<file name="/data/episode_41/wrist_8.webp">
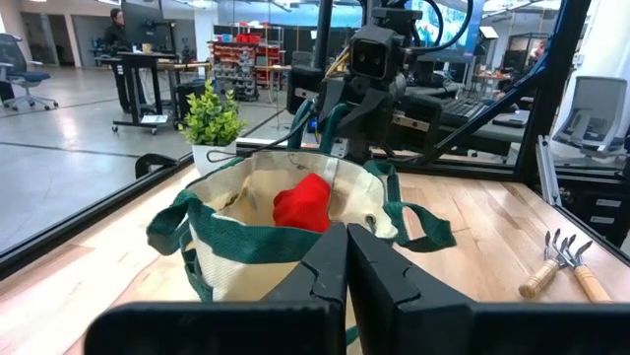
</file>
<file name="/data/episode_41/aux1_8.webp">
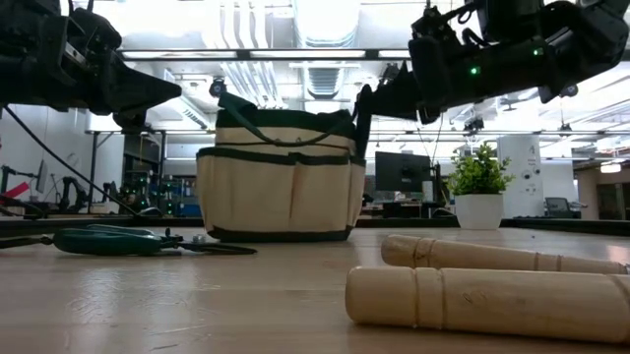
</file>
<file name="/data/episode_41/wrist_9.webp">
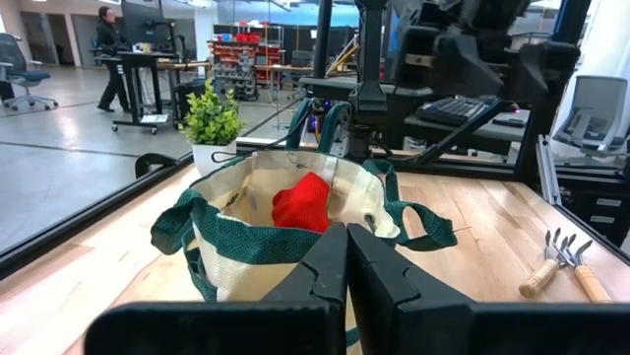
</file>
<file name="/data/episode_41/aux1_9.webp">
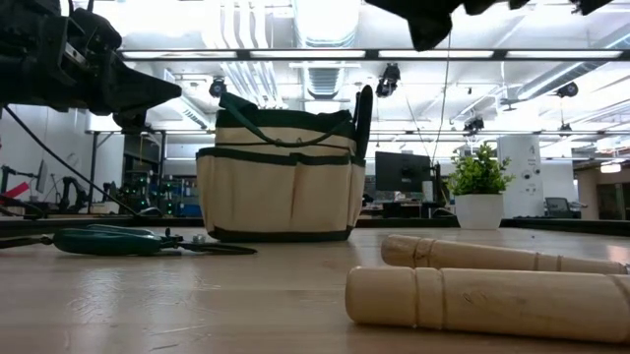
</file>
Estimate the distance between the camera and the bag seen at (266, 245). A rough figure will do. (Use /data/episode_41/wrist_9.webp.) Estimated at 6in.
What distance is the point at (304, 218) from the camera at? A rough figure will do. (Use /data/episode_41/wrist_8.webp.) The camera is 11in from the point at (304, 218).
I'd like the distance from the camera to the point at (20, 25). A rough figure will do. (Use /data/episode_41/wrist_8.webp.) It's 183in away.
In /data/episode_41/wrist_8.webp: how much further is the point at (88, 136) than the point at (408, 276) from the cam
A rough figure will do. 139in farther.
